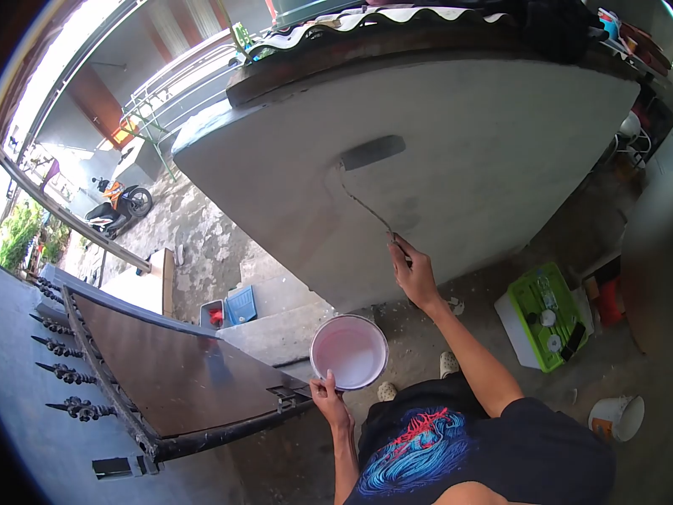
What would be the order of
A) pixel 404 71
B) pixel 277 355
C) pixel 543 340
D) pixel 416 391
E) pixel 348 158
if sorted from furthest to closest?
1. pixel 277 355
2. pixel 543 340
3. pixel 416 391
4. pixel 348 158
5. pixel 404 71

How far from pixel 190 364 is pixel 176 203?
2469 millimetres

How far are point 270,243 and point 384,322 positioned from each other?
3.467ft

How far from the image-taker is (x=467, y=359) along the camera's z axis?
380 millimetres

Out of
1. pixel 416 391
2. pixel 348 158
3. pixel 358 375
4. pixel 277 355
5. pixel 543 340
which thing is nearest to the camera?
pixel 348 158

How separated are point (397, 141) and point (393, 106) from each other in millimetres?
68

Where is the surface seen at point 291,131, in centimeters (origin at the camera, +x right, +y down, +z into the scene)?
(-7.5, -19.0, 37.8)

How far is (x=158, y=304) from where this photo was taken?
2590 millimetres

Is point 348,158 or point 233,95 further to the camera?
point 348,158

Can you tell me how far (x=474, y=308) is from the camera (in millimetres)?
1400

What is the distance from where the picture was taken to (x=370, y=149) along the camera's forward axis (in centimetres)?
42.0

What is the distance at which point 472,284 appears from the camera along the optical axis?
144.3 centimetres

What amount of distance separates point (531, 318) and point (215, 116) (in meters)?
1.431

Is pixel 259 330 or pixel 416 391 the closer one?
pixel 416 391

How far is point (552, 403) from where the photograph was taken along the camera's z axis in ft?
3.367

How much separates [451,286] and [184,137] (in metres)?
1.551

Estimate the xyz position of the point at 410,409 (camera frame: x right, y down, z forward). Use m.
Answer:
(0.148, 0.335, 0.463)

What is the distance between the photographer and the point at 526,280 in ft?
3.487

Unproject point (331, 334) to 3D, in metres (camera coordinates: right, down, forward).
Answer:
(-0.017, 0.217, 0.666)

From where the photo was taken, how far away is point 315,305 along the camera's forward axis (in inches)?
62.75

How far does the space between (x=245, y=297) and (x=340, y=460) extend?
1.685 m

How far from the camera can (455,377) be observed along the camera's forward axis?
19.78 inches

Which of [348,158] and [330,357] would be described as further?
[330,357]
